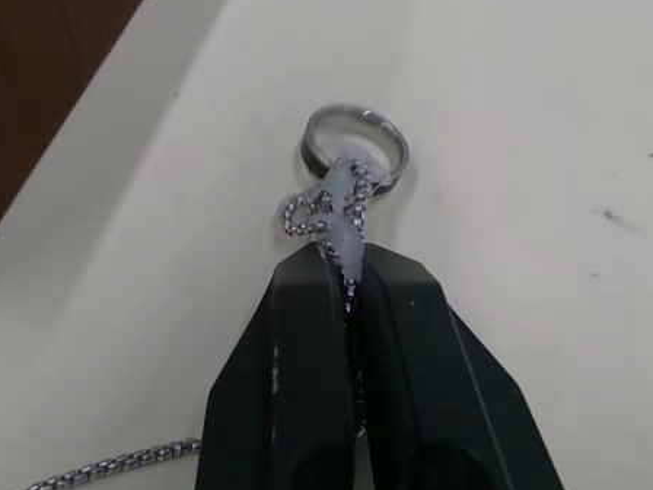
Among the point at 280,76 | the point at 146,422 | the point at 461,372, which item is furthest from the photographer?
the point at 280,76

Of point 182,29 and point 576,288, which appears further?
point 182,29

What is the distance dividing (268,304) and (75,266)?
2.21 inches

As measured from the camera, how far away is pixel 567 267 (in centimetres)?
11.8

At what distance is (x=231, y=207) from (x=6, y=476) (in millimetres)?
63

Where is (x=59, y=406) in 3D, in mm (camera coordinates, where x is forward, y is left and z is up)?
(98, 46, -28)

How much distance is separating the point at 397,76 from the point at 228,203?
0.189 feet

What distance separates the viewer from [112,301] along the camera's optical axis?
10.8cm

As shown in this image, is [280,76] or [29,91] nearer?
[29,91]

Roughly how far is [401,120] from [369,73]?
0.02 m

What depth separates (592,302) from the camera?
0.11 m

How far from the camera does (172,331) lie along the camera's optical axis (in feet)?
0.34

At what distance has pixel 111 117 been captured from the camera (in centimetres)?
13.2

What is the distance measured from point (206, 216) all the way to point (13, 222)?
0.04 meters

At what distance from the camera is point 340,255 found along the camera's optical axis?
0.09 m

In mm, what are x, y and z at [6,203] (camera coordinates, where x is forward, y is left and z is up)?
(113, 66, 8)

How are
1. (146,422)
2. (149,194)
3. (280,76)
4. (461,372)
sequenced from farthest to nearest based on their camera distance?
(280,76), (149,194), (146,422), (461,372)

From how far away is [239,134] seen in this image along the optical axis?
0.13m

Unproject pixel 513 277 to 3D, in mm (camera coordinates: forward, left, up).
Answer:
(116, -37, -6)

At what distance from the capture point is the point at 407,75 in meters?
0.15

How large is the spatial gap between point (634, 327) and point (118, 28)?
13.7 cm

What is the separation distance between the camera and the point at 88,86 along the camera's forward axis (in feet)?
0.44

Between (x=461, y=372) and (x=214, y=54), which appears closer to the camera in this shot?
(x=461, y=372)
